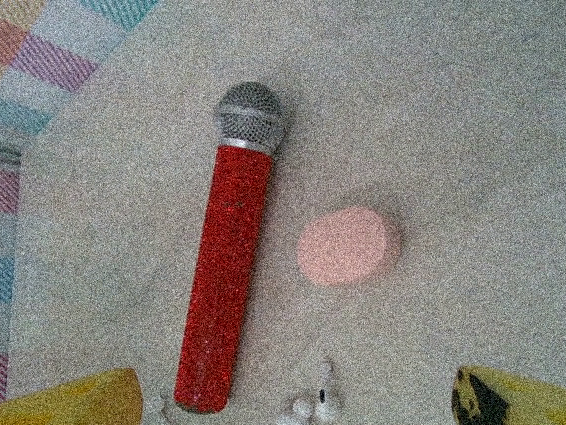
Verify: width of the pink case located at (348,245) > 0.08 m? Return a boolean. False
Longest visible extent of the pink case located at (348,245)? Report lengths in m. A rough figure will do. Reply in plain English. Somewhere around 0.06 m.
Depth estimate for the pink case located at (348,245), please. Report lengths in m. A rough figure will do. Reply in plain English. Around 0.21 m.
